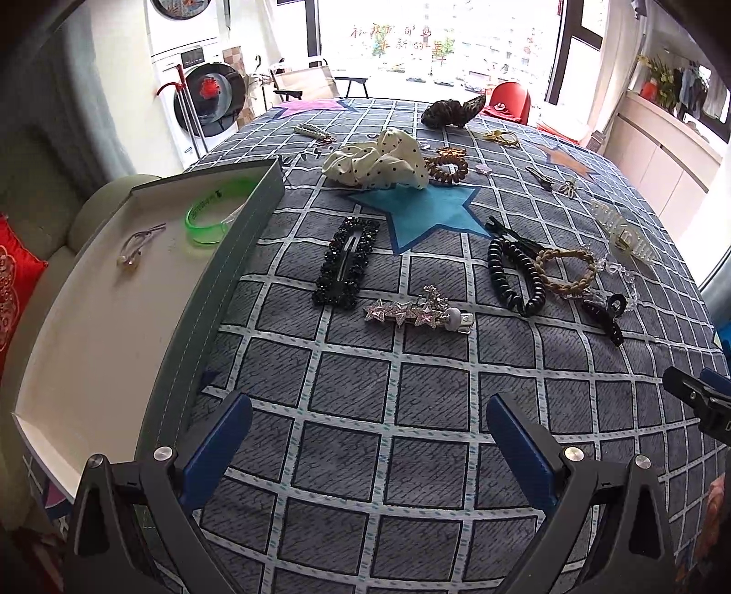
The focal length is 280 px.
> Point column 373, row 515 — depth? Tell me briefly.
In camera coordinates, point column 373, row 515 has a depth of 103 millimeters.
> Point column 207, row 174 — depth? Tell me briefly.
In camera coordinates, point column 207, row 174 has a depth of 220 millimeters.
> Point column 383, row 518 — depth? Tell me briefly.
In camera coordinates, point column 383, row 518 has a depth of 102 millimeters.
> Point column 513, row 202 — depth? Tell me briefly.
In camera coordinates, point column 513, row 202 has a depth of 235 millimeters.
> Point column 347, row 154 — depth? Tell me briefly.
In camera coordinates, point column 347, row 154 has a depth of 237 millimeters.
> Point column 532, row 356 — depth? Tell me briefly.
In camera coordinates, point column 532, row 356 has a depth of 145 millimeters.
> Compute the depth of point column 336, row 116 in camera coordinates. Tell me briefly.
The estimated depth of point column 336, row 116 from the camera is 384 millimeters.
